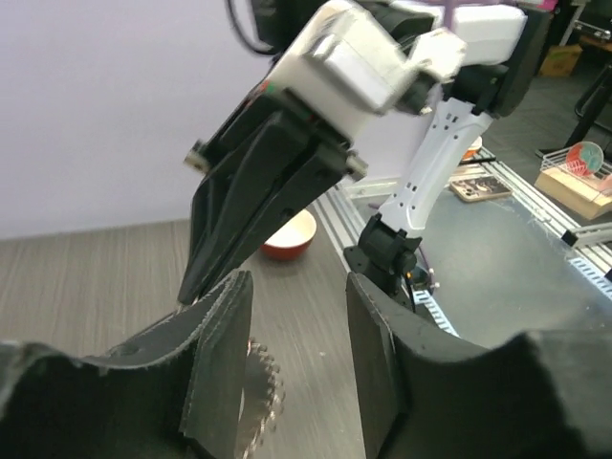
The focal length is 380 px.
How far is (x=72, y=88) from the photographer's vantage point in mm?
592

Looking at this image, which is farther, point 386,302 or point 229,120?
point 229,120

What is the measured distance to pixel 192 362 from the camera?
67 mm

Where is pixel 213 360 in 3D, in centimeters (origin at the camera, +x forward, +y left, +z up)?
(8.1, 2.0, -2.8)

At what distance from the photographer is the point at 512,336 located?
61.2cm

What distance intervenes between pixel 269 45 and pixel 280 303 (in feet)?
1.47

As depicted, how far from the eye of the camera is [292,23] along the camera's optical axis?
23.0cm

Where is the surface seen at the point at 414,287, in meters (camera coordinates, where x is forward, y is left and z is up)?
(0.675, -0.194, -0.101)

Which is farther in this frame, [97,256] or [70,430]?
[97,256]

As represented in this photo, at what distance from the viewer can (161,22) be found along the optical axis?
57.0cm

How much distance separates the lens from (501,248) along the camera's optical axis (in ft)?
2.55

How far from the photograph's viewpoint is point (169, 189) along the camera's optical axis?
766mm

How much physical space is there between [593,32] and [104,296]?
3.20 metres

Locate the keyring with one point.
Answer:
(260, 387)

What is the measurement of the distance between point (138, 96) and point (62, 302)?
0.36 meters

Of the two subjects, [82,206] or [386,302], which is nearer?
[386,302]

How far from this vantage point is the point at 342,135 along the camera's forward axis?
207 millimetres

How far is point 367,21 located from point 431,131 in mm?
398
